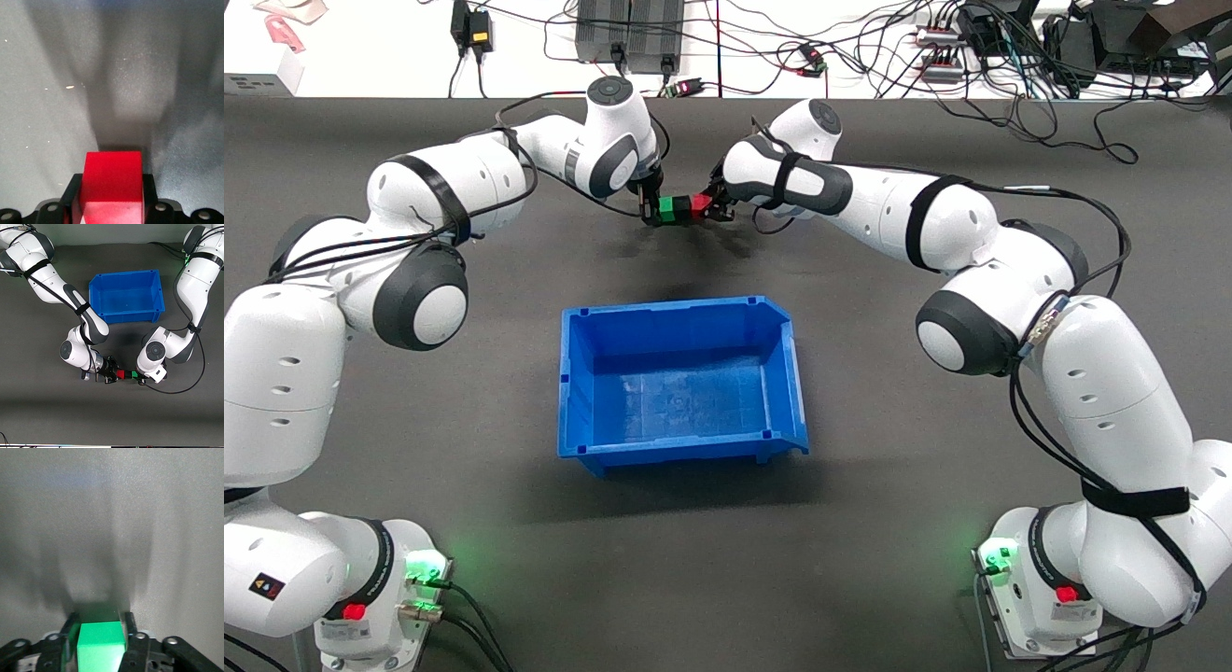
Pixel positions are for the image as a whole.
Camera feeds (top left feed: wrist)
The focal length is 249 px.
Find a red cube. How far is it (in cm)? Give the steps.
Location: (112, 186)
Opposite edges: (80, 191), (142, 189)
Span in pixels = √((142 − 80)² + (191 − 189)²) = 62 px
Actual span ≈ 3.3 cm
Distance = focal length × actual span ÷ span in pixels = 249 × 3.3 ÷ 62 = 13.3 cm
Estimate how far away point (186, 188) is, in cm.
19.4
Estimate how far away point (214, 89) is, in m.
0.129
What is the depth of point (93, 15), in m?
0.111
